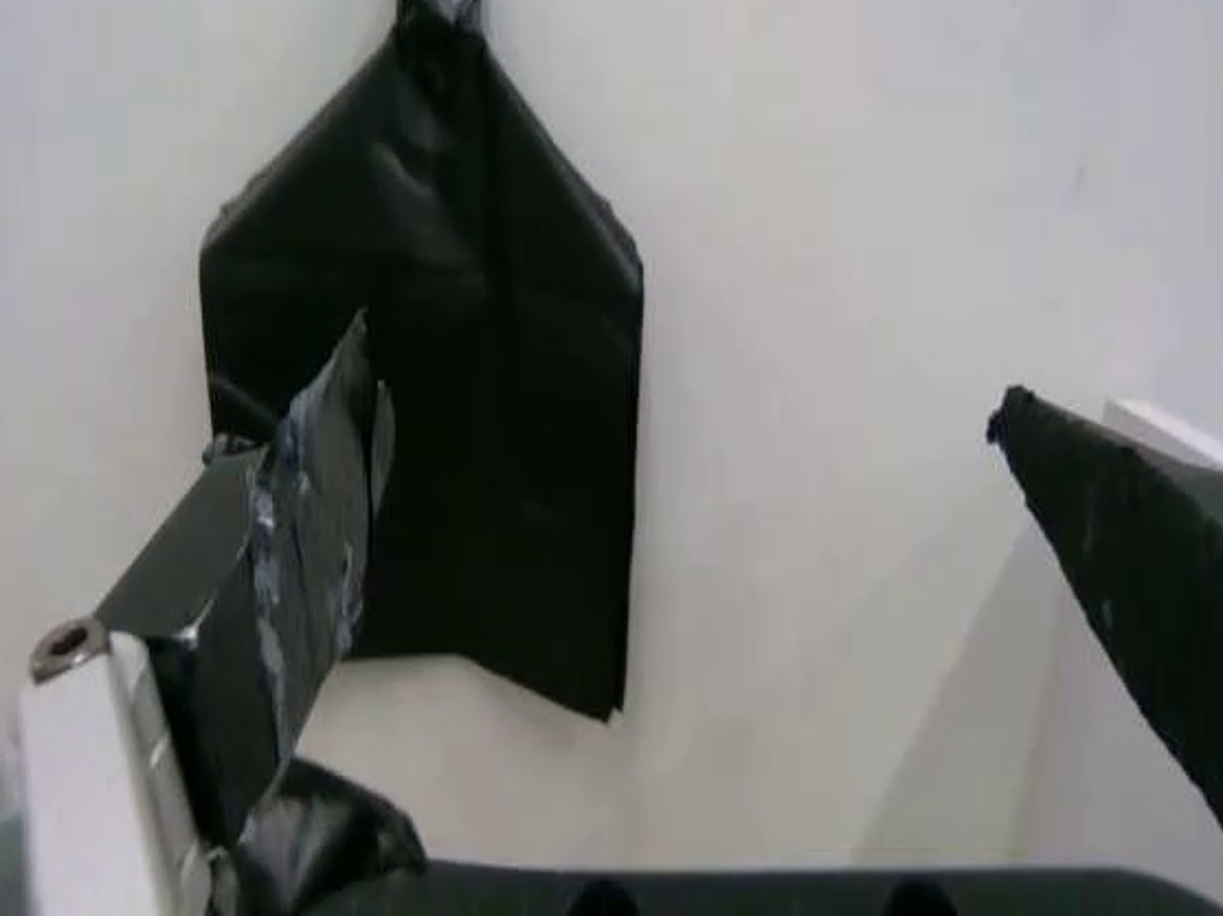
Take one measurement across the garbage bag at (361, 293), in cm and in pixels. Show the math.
True span ≈ 29.3 cm
Endpoints: (201, 287), (642, 306)
Span in pixels = sqrt((642 - 201)^2 + (306 - 287)^2) = 441 px
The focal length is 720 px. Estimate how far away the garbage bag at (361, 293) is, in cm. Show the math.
Depth = focal length * true span / span in pixels = 720 * 29.3 / 441 = 47.8 cm
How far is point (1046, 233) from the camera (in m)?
0.509
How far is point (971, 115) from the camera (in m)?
0.493
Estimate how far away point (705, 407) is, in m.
0.539
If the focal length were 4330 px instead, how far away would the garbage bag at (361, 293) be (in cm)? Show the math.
Depth = focal length * true span / span in pixels = 4330 * 29.3 / 441 = 287.7 cm
